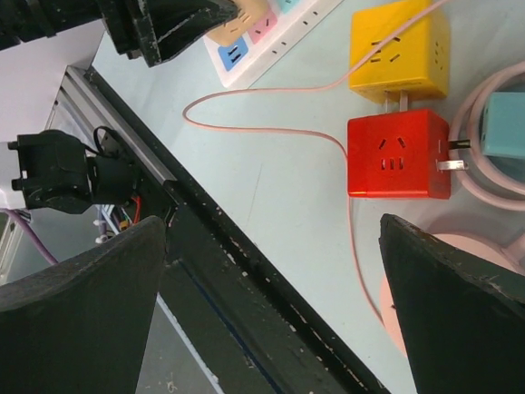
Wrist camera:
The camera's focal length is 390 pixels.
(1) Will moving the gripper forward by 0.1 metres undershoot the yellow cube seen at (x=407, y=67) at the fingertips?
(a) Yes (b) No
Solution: a
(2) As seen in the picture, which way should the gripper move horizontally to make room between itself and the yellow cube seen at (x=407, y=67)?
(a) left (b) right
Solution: a
